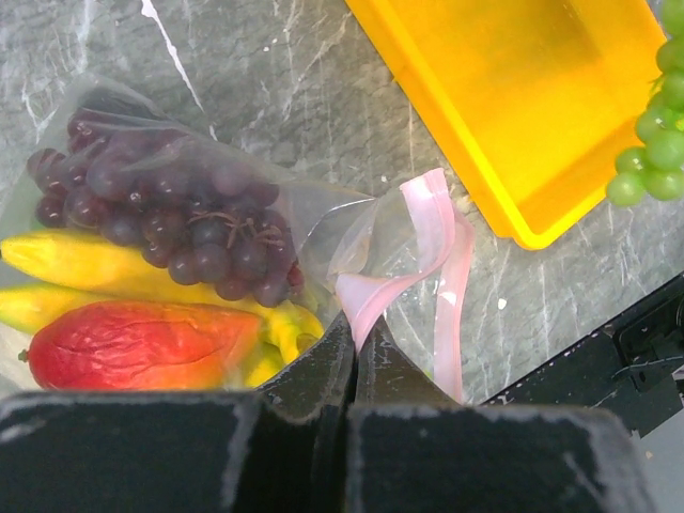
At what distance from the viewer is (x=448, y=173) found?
41.8cm

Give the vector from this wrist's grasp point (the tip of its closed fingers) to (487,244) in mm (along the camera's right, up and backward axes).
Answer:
(130, 30, -274)

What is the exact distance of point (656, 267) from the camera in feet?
1.528

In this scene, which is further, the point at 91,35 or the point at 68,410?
the point at 91,35

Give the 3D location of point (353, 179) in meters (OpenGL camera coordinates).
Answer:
(0.011, 0.067, -0.399)

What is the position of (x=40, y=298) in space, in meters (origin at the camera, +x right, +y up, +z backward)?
(-0.152, -0.021, -0.246)

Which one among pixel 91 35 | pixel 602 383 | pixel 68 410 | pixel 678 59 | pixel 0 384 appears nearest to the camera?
pixel 68 410

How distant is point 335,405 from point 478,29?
45.3 cm

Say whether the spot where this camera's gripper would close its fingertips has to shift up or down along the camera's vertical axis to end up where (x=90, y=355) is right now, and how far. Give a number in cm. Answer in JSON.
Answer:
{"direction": "down", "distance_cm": 2.6}

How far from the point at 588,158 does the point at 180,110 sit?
1.257ft

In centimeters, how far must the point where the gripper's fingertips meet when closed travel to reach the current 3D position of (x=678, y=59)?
19.2

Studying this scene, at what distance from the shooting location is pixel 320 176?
393 mm

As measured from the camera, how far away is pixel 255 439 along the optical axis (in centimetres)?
3.6

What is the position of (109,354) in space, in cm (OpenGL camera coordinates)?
(-10.5, -4.5, -21.9)

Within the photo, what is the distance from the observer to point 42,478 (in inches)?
1.28

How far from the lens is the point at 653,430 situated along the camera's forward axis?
0.450 metres

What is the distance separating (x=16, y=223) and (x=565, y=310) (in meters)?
0.467

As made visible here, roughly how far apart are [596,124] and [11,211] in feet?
1.706

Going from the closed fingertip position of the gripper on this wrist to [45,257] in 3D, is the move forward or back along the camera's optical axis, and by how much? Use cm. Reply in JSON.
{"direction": "forward", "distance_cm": 9.5}

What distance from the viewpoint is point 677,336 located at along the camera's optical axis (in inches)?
17.59

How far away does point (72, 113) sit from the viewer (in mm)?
355

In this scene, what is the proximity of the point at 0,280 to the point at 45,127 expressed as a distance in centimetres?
11.3

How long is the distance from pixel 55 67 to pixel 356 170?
236 mm

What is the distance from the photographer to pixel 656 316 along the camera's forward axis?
44.9cm

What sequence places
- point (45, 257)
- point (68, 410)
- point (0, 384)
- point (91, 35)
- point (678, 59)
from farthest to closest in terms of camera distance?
point (91, 35), point (0, 384), point (45, 257), point (678, 59), point (68, 410)

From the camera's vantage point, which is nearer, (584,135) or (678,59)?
(678,59)

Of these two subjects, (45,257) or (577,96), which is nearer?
(45,257)
